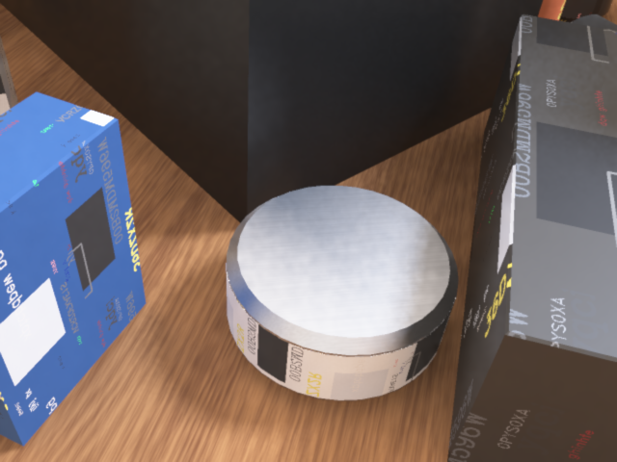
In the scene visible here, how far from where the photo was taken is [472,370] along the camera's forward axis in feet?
0.672

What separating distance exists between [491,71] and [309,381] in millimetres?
222

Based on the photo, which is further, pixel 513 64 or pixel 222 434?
pixel 513 64

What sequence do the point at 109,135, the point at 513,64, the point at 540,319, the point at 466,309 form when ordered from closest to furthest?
the point at 540,319 → the point at 109,135 → the point at 466,309 → the point at 513,64

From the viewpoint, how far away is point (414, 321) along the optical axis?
8.35 inches

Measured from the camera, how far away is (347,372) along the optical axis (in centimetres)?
21.2

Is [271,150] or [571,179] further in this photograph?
[271,150]

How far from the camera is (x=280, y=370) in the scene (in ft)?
0.723

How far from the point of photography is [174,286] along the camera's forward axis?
262 millimetres

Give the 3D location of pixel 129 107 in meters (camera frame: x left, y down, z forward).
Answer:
(0.093, -0.065, 0.337)

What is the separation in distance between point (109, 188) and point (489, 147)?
189mm

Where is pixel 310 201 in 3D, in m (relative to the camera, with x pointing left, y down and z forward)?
(-0.001, -0.012, 0.253)

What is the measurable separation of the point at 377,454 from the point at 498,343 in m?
0.068

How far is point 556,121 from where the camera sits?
24.3 cm

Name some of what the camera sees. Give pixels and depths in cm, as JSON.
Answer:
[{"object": "can", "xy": [338, 292], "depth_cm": 21.9}]

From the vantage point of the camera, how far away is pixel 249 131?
10.02 inches

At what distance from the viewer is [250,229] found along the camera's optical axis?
0.239 metres
